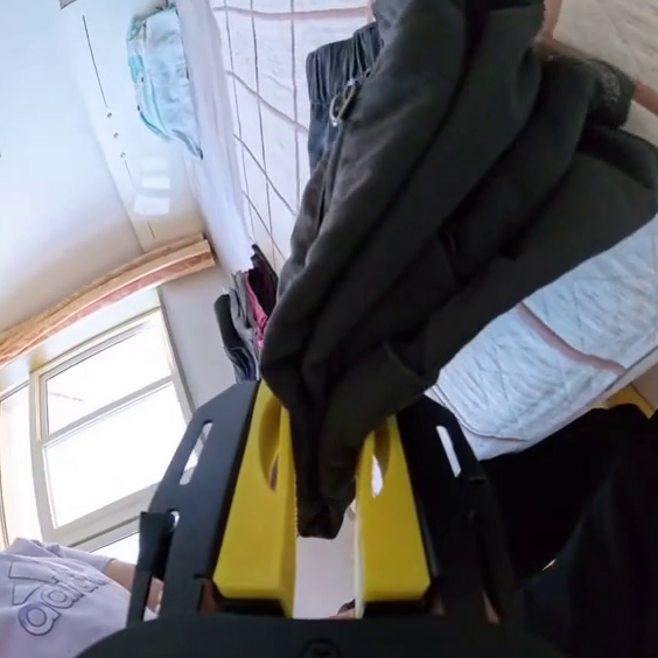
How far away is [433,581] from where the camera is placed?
51 mm

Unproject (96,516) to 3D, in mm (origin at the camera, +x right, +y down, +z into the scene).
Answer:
(-1742, 1252, 1734)

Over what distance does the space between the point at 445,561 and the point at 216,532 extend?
52mm

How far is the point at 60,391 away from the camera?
94.06 inches

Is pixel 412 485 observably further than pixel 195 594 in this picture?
Yes

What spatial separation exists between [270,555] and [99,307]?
3006 millimetres

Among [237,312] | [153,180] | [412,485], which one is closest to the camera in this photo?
[412,485]

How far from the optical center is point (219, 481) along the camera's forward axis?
72 mm

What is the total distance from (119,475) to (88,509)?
1.262 ft

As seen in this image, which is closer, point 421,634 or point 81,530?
point 421,634

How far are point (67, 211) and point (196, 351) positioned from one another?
5.343ft

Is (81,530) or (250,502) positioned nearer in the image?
(250,502)

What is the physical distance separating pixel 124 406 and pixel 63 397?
76.4 centimetres

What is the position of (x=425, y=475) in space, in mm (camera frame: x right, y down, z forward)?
(25, 37, 75)

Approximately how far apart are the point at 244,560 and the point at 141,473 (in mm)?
2539

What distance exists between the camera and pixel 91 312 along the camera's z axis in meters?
2.354

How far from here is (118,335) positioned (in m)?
2.670

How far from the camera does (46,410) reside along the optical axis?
2.246m

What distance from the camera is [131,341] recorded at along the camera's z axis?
2.685 meters

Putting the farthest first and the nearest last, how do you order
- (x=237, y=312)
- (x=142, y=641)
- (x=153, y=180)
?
(x=153, y=180), (x=237, y=312), (x=142, y=641)

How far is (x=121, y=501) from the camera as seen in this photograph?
1821 mm

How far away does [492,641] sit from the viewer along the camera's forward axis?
3.3 cm

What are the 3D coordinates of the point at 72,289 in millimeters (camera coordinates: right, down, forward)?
(-2332, -502, 2501)
